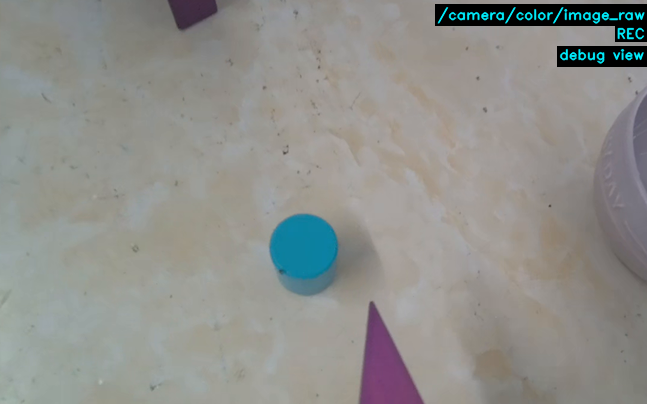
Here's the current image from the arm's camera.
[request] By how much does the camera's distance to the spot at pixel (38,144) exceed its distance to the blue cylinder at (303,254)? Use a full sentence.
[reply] The spot at pixel (38,144) is more remote from the camera than the blue cylinder at (303,254) by 5.6 centimeters.
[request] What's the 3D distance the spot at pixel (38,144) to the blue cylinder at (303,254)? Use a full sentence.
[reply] A straight line from the spot at pixel (38,144) to the blue cylinder at (303,254) would be 14.8 centimeters long.
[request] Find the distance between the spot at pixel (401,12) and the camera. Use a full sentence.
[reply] The range from the camera to the spot at pixel (401,12) is 28.5 centimeters.
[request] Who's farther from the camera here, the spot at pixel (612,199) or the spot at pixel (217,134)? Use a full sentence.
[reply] Between the spot at pixel (217,134) and the spot at pixel (612,199), the one that lies farther from the camera is the spot at pixel (217,134).
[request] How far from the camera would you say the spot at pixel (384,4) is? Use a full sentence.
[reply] In this image, the depth of the spot at pixel (384,4) is roughly 28.8 centimeters.
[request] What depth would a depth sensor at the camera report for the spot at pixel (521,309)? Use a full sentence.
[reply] The spot at pixel (521,309) lies at roughly 20.2 centimeters from the camera.
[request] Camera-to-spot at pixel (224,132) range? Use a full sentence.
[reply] The camera depth at the spot at pixel (224,132) is 24.4 centimeters.
